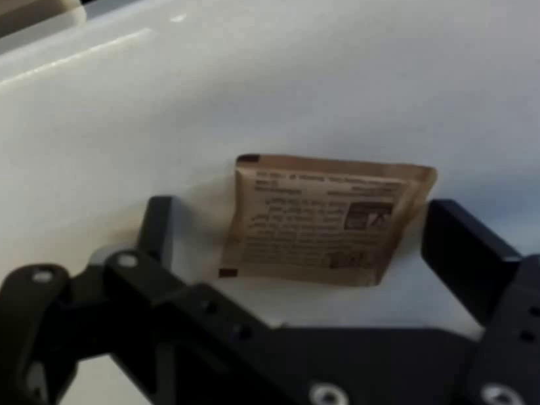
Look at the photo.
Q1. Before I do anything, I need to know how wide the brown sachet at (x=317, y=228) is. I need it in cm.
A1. 5.5cm.

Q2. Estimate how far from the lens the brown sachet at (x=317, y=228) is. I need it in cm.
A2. 15.3cm.

